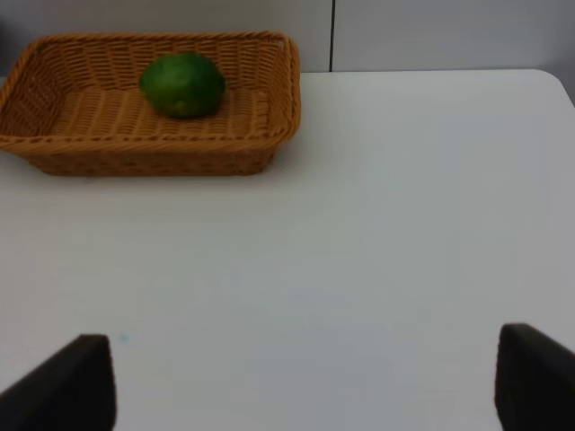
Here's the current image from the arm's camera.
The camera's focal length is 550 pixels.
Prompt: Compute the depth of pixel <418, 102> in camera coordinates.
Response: Roughly 0.651 metres.

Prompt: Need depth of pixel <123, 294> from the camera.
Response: Roughly 0.460 metres.

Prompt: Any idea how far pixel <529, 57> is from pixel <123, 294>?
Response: Roughly 0.557 metres.

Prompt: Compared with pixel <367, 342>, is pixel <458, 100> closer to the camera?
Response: No.

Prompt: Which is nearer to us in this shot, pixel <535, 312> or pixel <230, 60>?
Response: Pixel <535, 312>.

